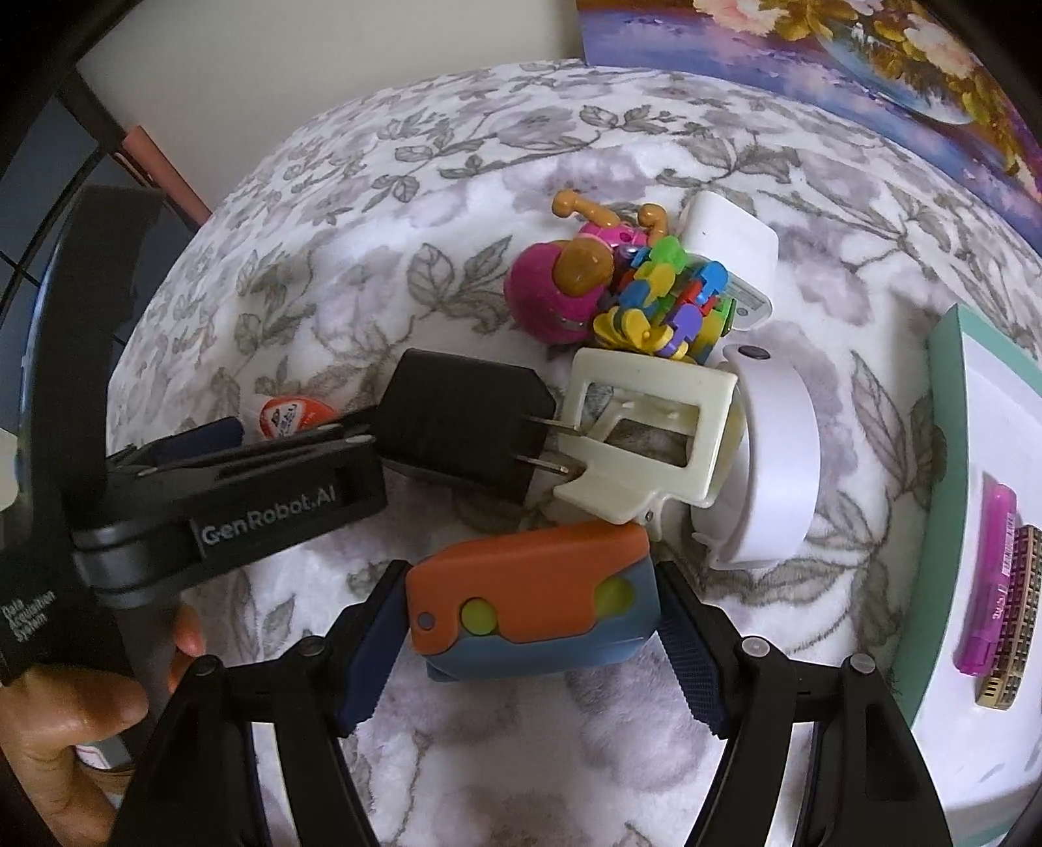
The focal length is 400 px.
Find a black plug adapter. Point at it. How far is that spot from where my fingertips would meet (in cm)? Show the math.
Where the fingertips would meet: pixel (531, 569), depth ≈ 12.9 cm
Black plug adapter: pixel (466, 420), depth ≈ 11.5 cm
Ahead = object depth − fingertip depth = 11.5 − 12.9 = -1.4 cm
Right of the fingertips ≈ -1.9 cm
Down from the fingertips ≈ -4.8 cm
Straight-line distance = √(ahead² + right² + down²) = √((-1.4)² + (-1.9)² + (-4.8)²) = 5.3 cm
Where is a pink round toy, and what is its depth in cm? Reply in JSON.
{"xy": [554, 293], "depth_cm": 12.1}
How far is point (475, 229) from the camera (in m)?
0.18
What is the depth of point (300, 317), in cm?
19.7
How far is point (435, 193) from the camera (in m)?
0.18
